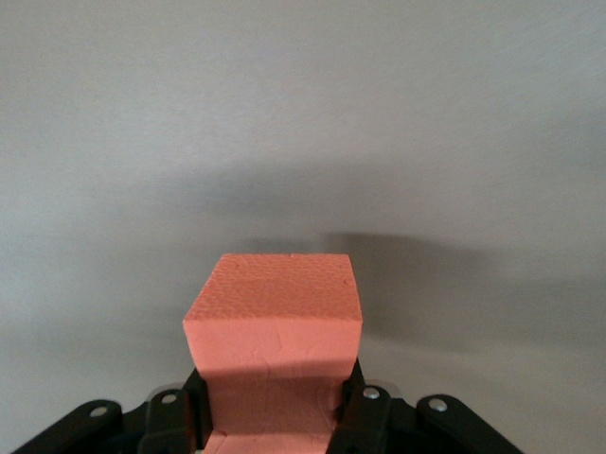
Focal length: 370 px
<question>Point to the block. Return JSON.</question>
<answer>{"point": [275, 326]}</answer>
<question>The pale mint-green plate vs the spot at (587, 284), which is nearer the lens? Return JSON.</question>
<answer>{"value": null}</answer>
